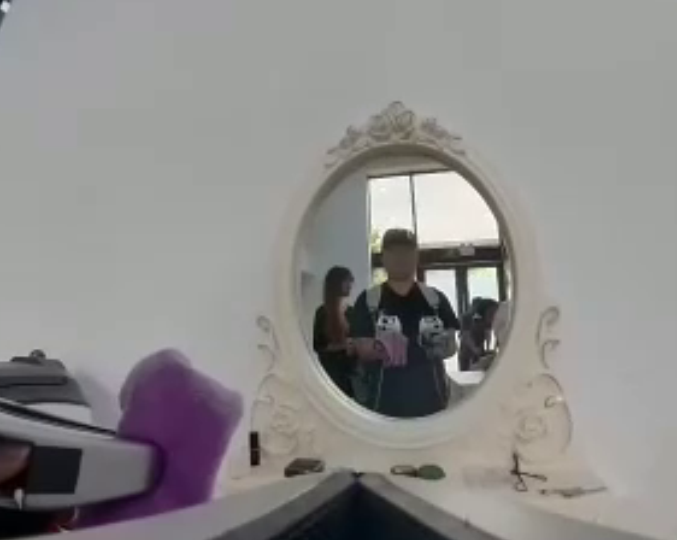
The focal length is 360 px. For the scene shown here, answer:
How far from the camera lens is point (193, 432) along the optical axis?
0.173 metres

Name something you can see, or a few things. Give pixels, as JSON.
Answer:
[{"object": "mirror", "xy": [401, 309]}]

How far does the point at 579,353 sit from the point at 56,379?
1.127 m

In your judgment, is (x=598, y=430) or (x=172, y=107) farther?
(x=172, y=107)

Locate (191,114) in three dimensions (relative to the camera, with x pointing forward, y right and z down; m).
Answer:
(0.861, -0.370, -0.394)

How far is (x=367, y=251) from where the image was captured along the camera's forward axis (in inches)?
30.28

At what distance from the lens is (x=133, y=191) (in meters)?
0.864

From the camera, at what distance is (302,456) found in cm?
69.7

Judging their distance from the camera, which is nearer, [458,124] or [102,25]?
[458,124]

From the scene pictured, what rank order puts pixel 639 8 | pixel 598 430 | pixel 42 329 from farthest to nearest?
pixel 42 329 > pixel 639 8 > pixel 598 430

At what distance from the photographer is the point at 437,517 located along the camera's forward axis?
2.86 inches

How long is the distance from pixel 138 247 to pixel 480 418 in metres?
0.859

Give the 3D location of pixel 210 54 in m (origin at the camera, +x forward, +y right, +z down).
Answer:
(0.879, -0.339, -0.575)

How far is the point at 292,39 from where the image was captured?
32.83 inches

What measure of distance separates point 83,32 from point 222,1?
57.5cm

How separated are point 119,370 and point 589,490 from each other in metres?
1.015

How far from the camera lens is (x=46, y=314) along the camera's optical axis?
2.870 ft

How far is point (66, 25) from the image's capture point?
1.062 m
